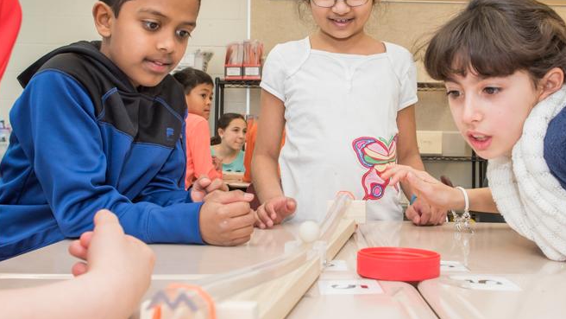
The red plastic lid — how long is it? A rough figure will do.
Roughly 11cm.
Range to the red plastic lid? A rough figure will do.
Roughly 110cm.
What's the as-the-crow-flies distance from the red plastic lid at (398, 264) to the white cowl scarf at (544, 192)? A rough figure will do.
Roughly 29cm.
